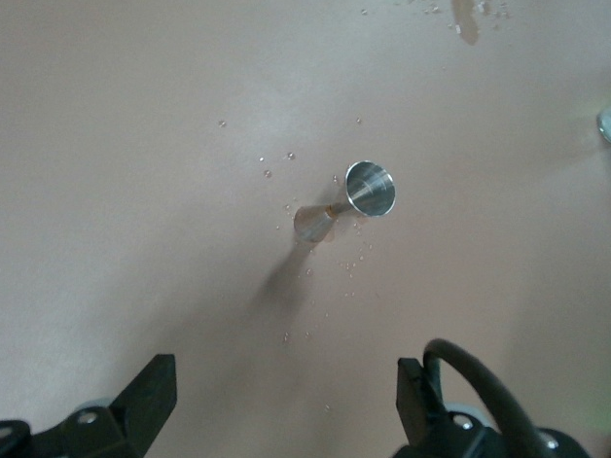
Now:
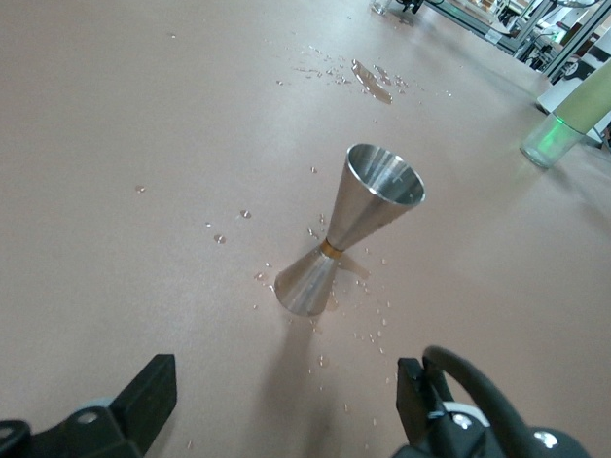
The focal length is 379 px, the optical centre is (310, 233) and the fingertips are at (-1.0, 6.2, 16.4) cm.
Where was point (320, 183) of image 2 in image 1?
[360, 134]
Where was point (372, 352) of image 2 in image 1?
[344, 275]
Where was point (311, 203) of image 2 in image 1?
[345, 153]
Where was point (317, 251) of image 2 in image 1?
[324, 208]
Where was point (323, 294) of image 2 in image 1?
[323, 232]
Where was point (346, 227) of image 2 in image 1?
[342, 202]
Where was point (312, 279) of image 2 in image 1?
[318, 223]
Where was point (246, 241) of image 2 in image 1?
[285, 178]
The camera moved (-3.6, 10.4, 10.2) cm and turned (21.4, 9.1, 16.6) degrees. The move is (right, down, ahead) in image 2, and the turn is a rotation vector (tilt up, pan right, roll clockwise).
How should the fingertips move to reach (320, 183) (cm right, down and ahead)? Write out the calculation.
In image 1: (360, 134)
Lens distortion: small
Without the rotation = (360, 134) rotated by (-21.4, -9.1, -16.6) degrees = (290, 275)
Parallax in y = 275 − 183 = 92 px
Pixels from centre = 275 − 233 = 42 px
Depth = (focal length × move down − pixels from centre × move ahead) / parallax = (379 × 10.4 − 42 × 10.2) / 92 = (3941.6 − 428.4) / 92 = 3513.2 / 92 = 38.2 cm
Right of the camera = (x − centre x) × depth / focal length = (320 − 310) × 38.2 / 379 = 1.0 cm
Down from the camera = (y − centre y) × depth / focal length = (183 − 233) × 38.2 / 379 = -5.0 cm
Offset = (right, down, depth) − fingertips = (1.0, -5.0, 38.2) − (-1.0, 6.2, 16.4) = (2.0, -11.2, 21.8) cm
Would closing now pinch that exact spot? no
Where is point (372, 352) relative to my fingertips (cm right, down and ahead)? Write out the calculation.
In image 1: (344, 275)
Lens distortion: small
Without the rotation = (344, 275) rotated by (-21.4, -9.1, -16.6) degrees = (318, 425)
Parallax in y = 425 − 352 = 73 px
Pixels from centre = 425 − 233 = 192 px
Depth = (focal length × move down − pixels from centre × move ahead) / parallax = (379 × 10.4 − 192 × 10.2) / 73 = (3941.6 − 1958.4) / 73 = 1983.2 / 73 = 27.2 cm
Right of the camera = (x − centre x) × depth / focal length = (372 − 310) × 27.2 / 379 = 4.4 cm
Down from the camera = (y − centre y) × depth / focal length = (352 − 233) × 27.2 / 379 = 8.5 cm
Offset = (right, down, depth) − fingertips = (4.4, 8.5, 27.2) − (-1.0, 6.2, 16.4) = (5.4, 2.3, 10.8) cm
Would closing now pinch that exact spot? no
